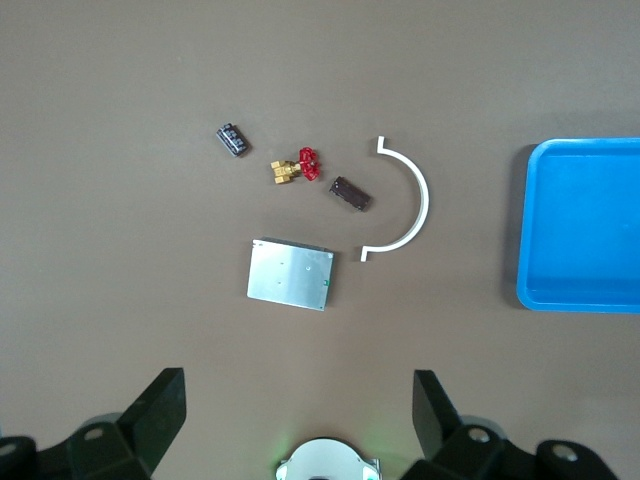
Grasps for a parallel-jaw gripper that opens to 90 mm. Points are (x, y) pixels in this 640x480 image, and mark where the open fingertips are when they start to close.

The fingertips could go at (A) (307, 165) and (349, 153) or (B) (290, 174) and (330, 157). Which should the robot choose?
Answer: B

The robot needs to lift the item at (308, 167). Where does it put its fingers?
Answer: [[296, 167], [322, 161]]

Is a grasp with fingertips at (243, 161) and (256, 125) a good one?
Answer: No

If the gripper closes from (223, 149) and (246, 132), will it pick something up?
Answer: Yes

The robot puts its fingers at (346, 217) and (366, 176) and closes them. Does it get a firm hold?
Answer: Yes

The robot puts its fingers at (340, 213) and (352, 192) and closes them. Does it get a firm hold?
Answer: No

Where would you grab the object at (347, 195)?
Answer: [[341, 205], [359, 181]]

